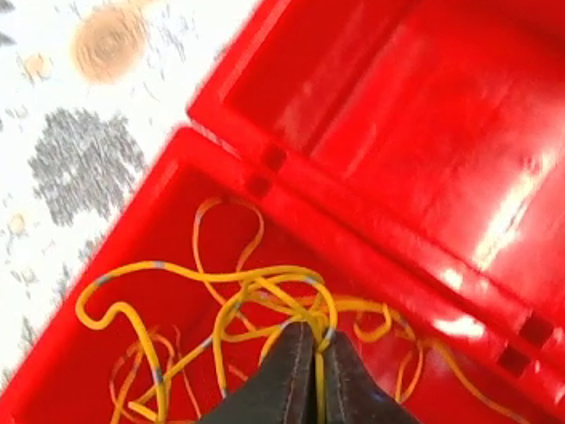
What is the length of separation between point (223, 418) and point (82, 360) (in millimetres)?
138

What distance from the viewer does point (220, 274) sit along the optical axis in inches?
9.49

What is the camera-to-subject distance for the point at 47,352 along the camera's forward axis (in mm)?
202

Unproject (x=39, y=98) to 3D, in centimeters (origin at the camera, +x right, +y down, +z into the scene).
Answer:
(-11.9, -5.5, 32.2)

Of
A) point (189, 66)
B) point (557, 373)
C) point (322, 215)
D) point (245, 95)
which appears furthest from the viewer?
point (189, 66)

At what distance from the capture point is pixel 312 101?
240mm

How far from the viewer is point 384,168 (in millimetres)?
257

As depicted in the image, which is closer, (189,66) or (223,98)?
(223,98)

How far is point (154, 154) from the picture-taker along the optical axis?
29.5cm

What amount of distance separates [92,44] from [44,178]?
6.9 cm

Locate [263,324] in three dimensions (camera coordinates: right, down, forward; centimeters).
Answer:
(-0.8, 4.7, 25.9)

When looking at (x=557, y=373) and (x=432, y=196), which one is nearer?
(x=557, y=373)

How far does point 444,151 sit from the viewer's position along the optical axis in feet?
0.82

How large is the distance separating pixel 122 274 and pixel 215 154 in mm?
50

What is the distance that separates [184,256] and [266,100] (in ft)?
0.20

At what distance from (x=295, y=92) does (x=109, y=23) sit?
0.442 ft

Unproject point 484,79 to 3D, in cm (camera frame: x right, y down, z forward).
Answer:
(8.1, -5.3, 25.2)

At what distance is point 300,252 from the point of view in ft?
0.84

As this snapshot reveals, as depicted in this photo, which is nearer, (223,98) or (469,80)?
(223,98)

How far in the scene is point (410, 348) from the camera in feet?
0.78

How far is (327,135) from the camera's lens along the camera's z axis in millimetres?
264

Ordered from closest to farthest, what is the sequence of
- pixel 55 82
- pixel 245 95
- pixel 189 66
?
pixel 245 95 → pixel 189 66 → pixel 55 82

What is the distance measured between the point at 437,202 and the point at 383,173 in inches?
0.99
